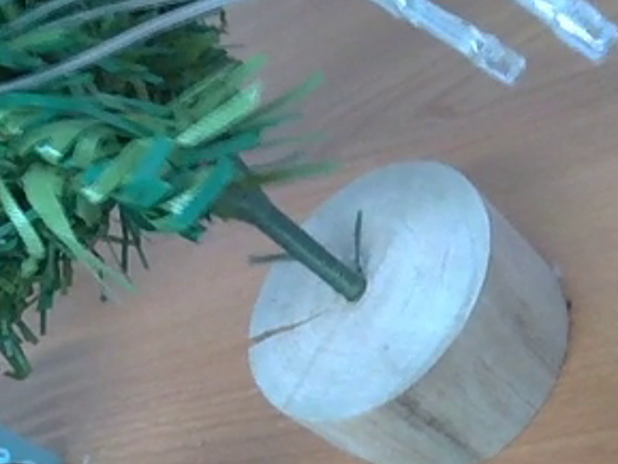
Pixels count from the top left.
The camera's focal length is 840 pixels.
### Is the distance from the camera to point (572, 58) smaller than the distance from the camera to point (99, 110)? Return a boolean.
False

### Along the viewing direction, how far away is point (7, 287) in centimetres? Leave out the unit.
17.3

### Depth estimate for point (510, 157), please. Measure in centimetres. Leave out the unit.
32.5

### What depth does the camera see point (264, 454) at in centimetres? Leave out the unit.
32.5

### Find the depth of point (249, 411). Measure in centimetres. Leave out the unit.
34.4

